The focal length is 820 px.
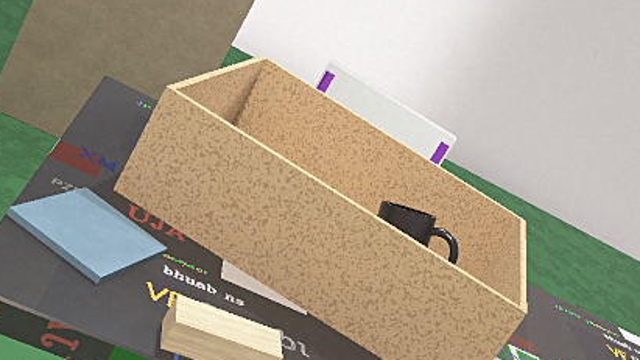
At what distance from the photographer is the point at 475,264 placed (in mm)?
1062

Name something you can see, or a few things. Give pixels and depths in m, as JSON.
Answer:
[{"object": "block", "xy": [221, 338], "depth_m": 0.651}, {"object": "tile", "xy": [87, 232], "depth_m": 0.723}]

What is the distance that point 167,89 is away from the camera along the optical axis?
0.787 meters

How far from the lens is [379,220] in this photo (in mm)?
769

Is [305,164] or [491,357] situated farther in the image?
[305,164]

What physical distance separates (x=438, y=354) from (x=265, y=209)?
218 mm

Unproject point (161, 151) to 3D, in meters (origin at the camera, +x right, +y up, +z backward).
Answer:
(-0.151, 0.027, -0.804)

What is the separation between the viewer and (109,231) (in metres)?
0.743

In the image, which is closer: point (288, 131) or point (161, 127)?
point (161, 127)

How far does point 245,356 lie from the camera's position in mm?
661

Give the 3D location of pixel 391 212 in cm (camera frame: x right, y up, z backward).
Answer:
(7.9, -3.6, -90.3)

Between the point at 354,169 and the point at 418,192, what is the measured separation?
8.9 cm

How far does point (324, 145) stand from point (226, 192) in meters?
0.294

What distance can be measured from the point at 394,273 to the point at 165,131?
0.256 m

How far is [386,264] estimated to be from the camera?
0.778 meters

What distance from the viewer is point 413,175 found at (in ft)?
3.453

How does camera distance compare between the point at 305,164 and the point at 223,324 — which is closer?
the point at 223,324

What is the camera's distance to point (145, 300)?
27.28 inches
